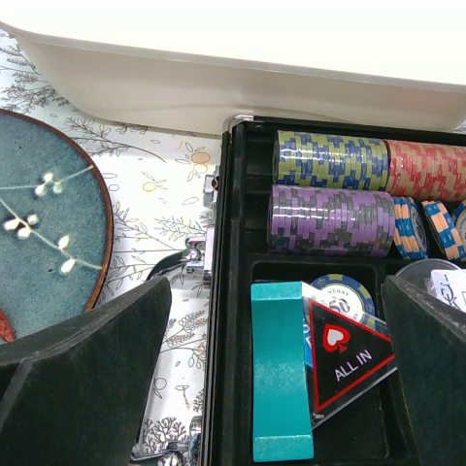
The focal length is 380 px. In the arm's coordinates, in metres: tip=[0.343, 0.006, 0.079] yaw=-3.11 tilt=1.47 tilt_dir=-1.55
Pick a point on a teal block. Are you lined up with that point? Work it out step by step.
Teal block: pixel (282, 421)
Where the gripper would land if lowered vertically: (266, 321)
Error right in the image ≈ 0.009 m
Error up in the image ≈ -0.042 m
Image right, in the arm's axes = (cos(yaw), sin(yaw)) = (cos(-3.11), sin(-3.11)) = (-1.000, -0.032)
Image up, in the arm's axes = (-sin(yaw), cos(yaw)) = (0.032, -1.000)
Move = error right * image right + error up * image up = 0.009 * (-1.000, -0.032) + (-0.042) * (0.032, -1.000) = (-0.010, 0.042) m
Target = tip + move = (0.343, 0.006) + (-0.010, 0.042) = (0.333, 0.048) m
Distance to move = sqrt((-0.010)^2 + 0.042^2) = 0.043 m
Lined up (within 0.02 m)? 0.043 >= 0.02, so no
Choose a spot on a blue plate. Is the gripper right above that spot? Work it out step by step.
Blue plate: pixel (40, 214)
Where the gripper would land if lowered vertically: (266, 321)
Error right in the image ≈ -0.128 m
Error up in the image ≈ 0.063 m
Image right, in the arm's axes = (cos(yaw), sin(yaw)) = (cos(-3.11), sin(-3.11)) = (-1.000, -0.032)
Image up, in the arm's axes = (-sin(yaw), cos(yaw)) = (0.032, -1.000)
Move = error right * image right + error up * image up = -0.128 * (-1.000, -0.032) + 0.063 * (0.032, -1.000) = (0.130, -0.059) m
Target = tip + move = (0.343, 0.006) + (0.130, -0.059) = (0.473, -0.053) m
Distance to move = sqrt(0.130^2 + (-0.059)^2) = 0.143 m
Lined up (within 0.02 m)? 0.143 >= 0.02, so no
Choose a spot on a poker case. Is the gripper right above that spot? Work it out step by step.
Poker case: pixel (370, 432)
Where the gripper would land if lowered vertically: (266, 321)
Error right in the image ≈ 0.054 m
Error up in the image ≈ -0.044 m
Image right, in the arm's axes = (cos(yaw), sin(yaw)) = (cos(-3.11), sin(-3.11)) = (-1.000, -0.032)
Image up, in the arm's axes = (-sin(yaw), cos(yaw)) = (0.032, -1.000)
Move = error right * image right + error up * image up = 0.054 * (-1.000, -0.032) + (-0.044) * (0.032, -1.000) = (-0.055, 0.042) m
Target = tip + move = (0.343, 0.006) + (-0.055, 0.042) = (0.288, 0.048) m
Distance to move = sqrt((-0.055)^2 + 0.042^2) = 0.069 m
Lined up (within 0.02 m)? 0.069 >= 0.02, so no
